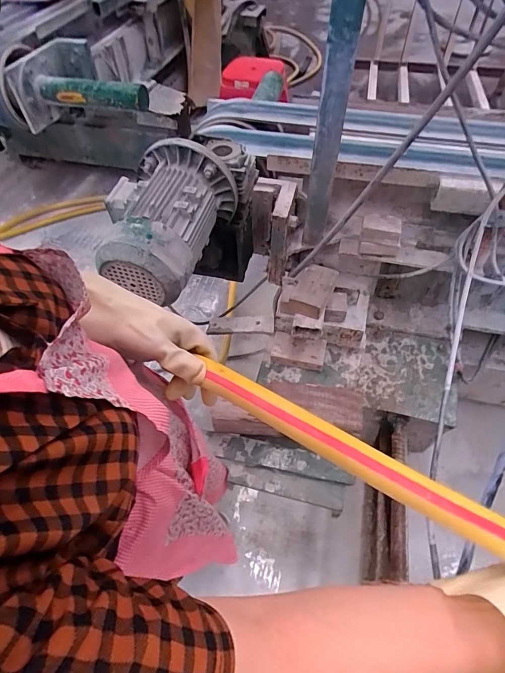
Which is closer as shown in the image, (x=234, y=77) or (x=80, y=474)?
(x=80, y=474)

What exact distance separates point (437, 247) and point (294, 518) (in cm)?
91.5

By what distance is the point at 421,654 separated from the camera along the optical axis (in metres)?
0.242

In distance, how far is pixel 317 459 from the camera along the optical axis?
0.761 meters

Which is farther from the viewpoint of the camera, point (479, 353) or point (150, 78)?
point (150, 78)

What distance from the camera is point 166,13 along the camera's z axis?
204.1cm

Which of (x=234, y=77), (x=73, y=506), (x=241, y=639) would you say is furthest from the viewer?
(x=234, y=77)

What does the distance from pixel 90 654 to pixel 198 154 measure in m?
0.743

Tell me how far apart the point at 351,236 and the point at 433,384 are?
17.79 inches

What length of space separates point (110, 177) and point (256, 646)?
229.7cm

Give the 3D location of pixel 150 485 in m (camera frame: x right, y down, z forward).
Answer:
(-0.106, 0.154, 0.388)

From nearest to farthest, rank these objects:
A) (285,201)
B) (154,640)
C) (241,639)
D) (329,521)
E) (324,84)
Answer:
1. (154,640)
2. (241,639)
3. (324,84)
4. (285,201)
5. (329,521)

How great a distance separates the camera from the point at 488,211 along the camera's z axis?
77.5cm

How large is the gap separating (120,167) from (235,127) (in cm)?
123.9

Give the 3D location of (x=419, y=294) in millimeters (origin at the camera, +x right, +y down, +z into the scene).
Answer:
(477, -120, 1067)

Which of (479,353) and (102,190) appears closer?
(479,353)

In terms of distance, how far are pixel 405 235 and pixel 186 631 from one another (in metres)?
0.985

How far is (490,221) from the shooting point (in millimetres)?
801

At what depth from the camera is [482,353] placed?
3.790ft

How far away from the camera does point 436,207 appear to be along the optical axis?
89.2 cm

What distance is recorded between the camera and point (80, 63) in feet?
4.805

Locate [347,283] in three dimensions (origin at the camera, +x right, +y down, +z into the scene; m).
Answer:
(0.262, -0.145, 1.033)

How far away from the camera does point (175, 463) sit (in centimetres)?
43.1
